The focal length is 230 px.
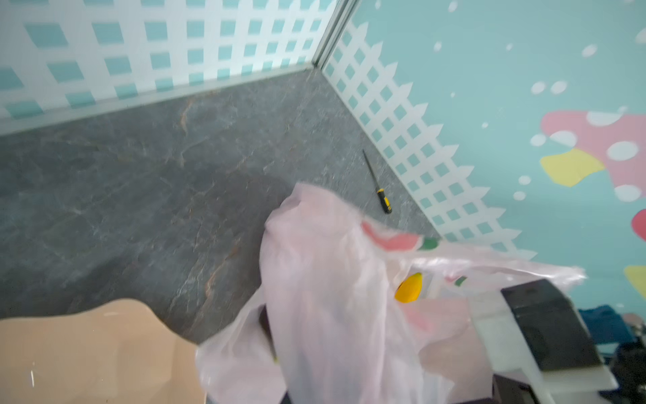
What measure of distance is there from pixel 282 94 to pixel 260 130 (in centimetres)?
12.7

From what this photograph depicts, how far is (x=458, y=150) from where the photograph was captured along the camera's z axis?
1.818 ft

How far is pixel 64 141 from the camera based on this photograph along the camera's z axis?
0.314 m

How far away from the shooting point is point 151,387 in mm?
257

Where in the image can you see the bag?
(332, 279)

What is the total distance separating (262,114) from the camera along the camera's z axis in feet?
1.624

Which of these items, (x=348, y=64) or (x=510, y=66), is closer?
(x=510, y=66)

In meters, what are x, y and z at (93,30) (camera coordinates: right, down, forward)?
(-0.311, -0.204, 0.299)

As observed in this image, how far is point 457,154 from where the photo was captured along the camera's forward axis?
0.559 m

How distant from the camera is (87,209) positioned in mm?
299

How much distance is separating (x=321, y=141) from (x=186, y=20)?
318 millimetres

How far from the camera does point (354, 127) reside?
631mm

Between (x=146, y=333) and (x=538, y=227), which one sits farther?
(x=538, y=227)

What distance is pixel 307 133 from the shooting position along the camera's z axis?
53.9 centimetres

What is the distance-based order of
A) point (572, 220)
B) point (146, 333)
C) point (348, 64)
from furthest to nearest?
point (348, 64) → point (572, 220) → point (146, 333)

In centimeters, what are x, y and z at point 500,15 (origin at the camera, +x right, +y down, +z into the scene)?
(31.5, -30.5, 40.9)

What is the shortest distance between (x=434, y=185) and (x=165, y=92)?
65.9 cm

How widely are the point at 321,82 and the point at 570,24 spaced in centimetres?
49.3
